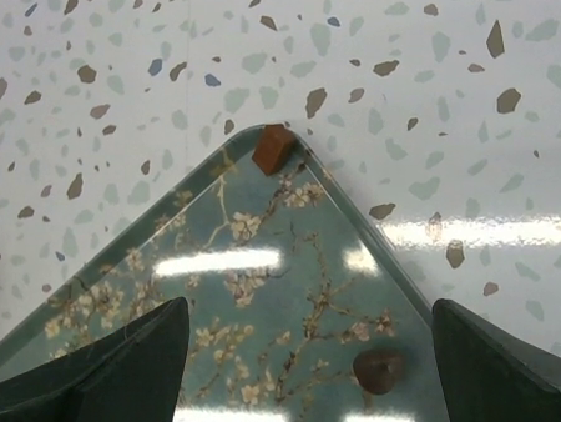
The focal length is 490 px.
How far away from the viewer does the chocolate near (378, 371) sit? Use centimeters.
31.5 cm.
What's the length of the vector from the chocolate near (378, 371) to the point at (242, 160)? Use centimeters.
19.1 cm.
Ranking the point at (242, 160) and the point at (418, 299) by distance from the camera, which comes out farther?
The point at (242, 160).
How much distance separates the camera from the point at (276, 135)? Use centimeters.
35.4 cm.
